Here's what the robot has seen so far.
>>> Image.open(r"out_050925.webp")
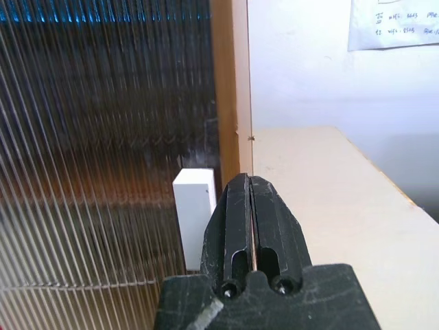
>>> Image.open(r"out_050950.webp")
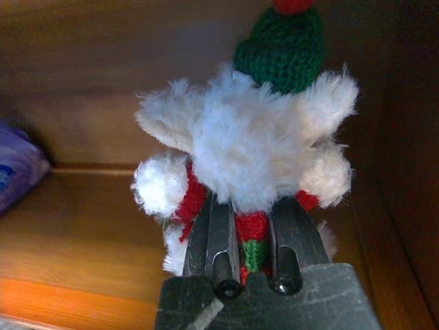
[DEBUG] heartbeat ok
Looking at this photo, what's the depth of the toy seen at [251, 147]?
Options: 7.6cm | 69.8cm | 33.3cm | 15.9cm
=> 7.6cm
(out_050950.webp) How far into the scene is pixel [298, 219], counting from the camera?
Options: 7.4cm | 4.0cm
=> 7.4cm
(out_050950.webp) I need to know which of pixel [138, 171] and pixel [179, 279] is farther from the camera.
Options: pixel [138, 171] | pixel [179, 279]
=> pixel [138, 171]
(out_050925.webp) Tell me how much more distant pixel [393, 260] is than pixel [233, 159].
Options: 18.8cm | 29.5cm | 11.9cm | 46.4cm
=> 18.8cm
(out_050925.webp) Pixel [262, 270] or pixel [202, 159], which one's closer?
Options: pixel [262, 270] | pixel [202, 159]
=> pixel [262, 270]
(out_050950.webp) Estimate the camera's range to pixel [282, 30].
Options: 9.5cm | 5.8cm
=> 9.5cm
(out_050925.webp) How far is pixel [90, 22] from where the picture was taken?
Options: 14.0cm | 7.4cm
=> 14.0cm
